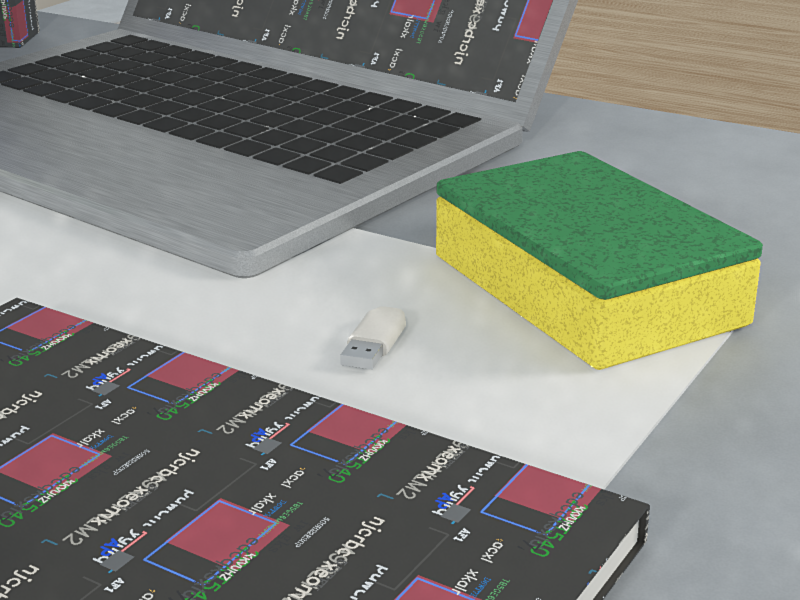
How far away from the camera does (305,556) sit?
352 mm

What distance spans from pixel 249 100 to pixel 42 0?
3211mm

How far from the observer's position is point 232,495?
0.377 m

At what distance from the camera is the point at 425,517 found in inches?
14.47

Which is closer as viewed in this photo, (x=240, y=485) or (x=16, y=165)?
(x=240, y=485)

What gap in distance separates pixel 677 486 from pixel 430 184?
0.813 ft

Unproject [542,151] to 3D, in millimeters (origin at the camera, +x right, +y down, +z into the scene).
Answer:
(72, -75, 672)

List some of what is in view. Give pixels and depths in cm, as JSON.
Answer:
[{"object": "sponge", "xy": [597, 256], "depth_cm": 47.3}]

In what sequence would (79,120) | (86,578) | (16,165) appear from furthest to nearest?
(79,120)
(16,165)
(86,578)

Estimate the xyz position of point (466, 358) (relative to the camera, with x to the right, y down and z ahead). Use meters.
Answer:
(0.024, 0.021, 0.477)

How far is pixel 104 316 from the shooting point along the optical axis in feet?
1.664

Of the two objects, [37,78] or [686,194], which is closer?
[686,194]

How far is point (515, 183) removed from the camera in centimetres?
53.6

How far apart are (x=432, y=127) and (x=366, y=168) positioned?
0.065 m

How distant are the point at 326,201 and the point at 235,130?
10.3cm

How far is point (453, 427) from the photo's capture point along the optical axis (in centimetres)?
43.5

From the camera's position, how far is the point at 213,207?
57.3cm

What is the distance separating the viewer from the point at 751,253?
0.480m
